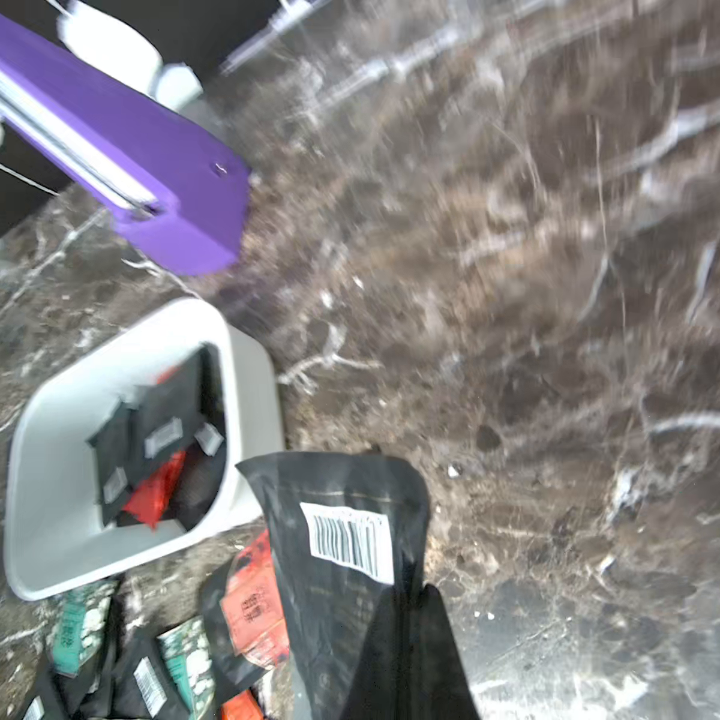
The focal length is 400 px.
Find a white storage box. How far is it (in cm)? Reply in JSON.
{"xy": [63, 551], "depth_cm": 33.5}
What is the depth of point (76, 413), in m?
0.360
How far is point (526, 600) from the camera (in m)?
0.227
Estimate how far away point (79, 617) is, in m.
0.339
